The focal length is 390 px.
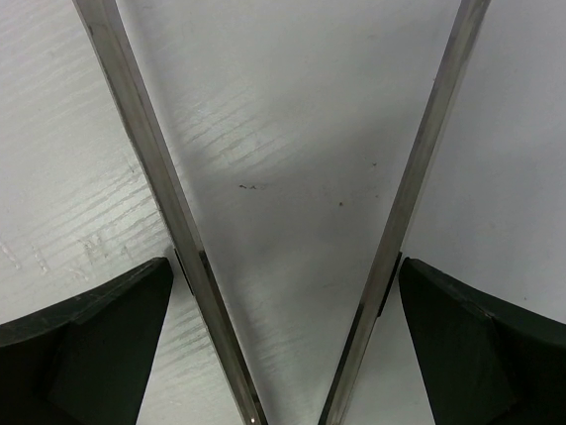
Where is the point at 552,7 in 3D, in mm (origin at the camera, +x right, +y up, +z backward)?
(91, 69, -130)

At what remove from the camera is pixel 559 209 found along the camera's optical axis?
0.144 metres

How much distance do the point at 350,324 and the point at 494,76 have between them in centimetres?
10.5

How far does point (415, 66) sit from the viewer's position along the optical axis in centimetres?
13.5

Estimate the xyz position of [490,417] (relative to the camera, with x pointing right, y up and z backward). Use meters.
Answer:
(0.045, -0.044, -0.083)

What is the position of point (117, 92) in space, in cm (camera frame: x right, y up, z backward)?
(-5.9, 4.3, -13.8)

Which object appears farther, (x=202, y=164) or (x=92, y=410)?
(x=202, y=164)

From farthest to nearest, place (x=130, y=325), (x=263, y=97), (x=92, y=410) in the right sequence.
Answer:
1. (x=263, y=97)
2. (x=130, y=325)
3. (x=92, y=410)

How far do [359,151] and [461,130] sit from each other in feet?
0.122

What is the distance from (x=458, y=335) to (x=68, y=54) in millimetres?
153

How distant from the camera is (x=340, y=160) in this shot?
0.142m

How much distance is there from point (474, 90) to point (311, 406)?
139 mm

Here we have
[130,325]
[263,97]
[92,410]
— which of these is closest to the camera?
[92,410]

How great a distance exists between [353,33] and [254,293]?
102 mm

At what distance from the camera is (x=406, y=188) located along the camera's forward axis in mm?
143

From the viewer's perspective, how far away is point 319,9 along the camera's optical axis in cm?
13.1

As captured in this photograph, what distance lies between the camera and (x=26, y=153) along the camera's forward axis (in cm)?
14.3

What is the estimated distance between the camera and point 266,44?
13.4 centimetres

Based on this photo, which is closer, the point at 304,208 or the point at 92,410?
the point at 92,410

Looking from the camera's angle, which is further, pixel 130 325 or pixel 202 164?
pixel 202 164

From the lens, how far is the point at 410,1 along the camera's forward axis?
0.428 feet

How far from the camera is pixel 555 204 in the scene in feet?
0.472

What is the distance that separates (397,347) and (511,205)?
2.75 inches
